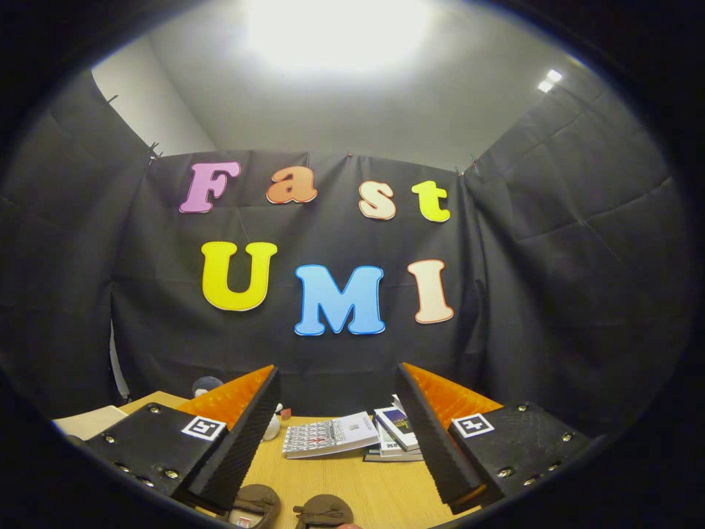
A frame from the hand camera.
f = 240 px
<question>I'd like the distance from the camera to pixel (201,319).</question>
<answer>That's 81.5 cm.</answer>
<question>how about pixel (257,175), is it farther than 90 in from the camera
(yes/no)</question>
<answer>no</answer>
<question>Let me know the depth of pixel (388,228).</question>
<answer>Pixel (388,228) sits about 108.4 cm away.</answer>
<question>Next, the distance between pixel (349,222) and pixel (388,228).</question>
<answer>Around 18.1 cm.</answer>
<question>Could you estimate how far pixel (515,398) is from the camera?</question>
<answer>59.6 cm or so.</answer>
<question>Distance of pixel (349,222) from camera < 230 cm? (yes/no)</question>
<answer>yes</answer>
